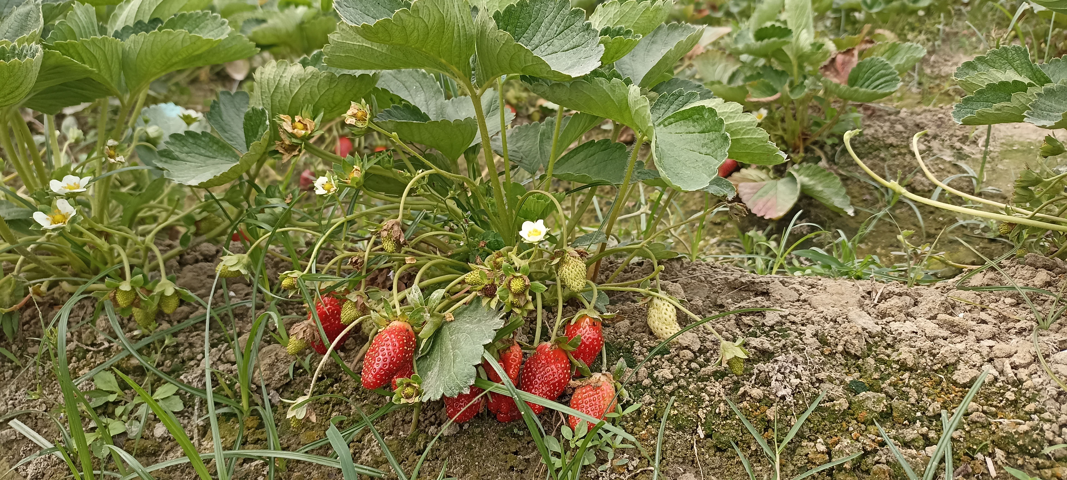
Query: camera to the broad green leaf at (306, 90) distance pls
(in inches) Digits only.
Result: 21
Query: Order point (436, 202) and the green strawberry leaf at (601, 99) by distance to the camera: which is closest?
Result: green strawberry leaf at (601, 99)
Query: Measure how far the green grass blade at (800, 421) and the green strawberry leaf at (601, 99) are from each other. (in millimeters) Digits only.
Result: 197
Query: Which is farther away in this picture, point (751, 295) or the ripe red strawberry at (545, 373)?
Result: point (751, 295)
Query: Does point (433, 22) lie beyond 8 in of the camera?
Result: yes
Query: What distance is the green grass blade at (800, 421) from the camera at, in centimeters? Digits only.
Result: 44
